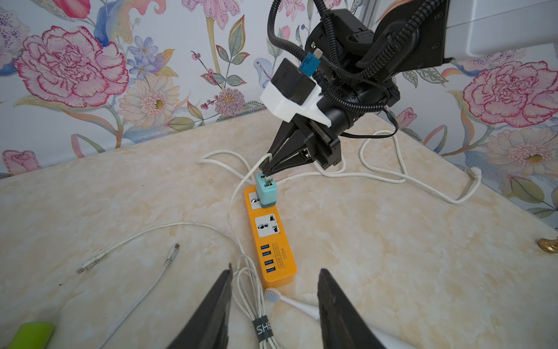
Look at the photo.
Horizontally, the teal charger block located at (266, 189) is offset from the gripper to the left.
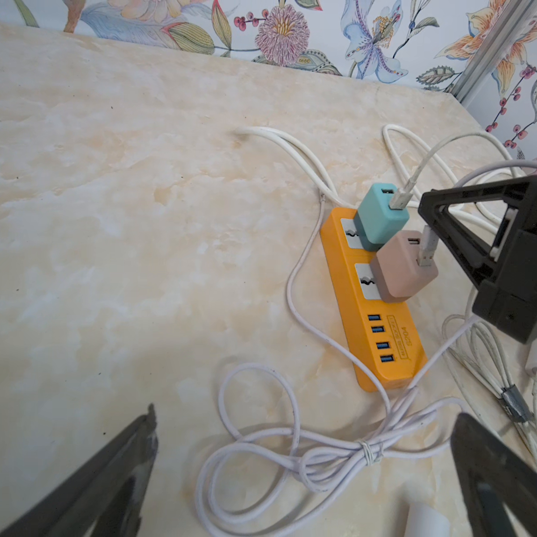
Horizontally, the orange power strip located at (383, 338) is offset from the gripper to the right.
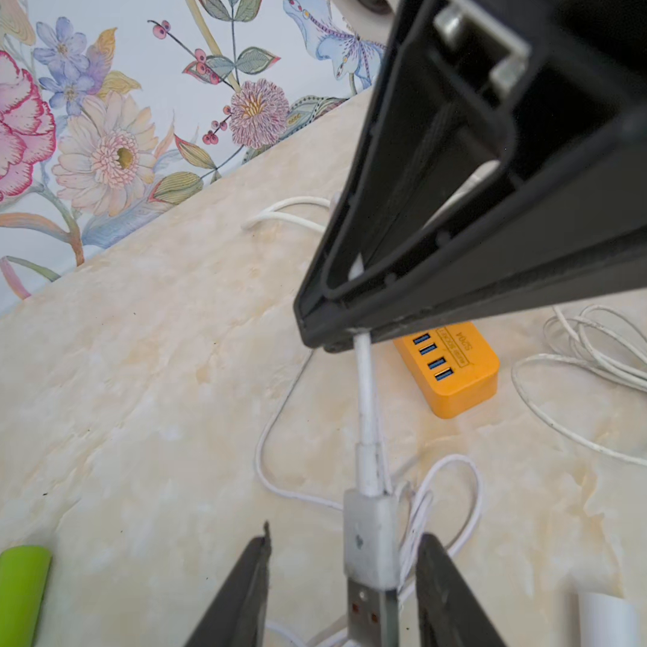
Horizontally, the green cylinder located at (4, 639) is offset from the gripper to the left.
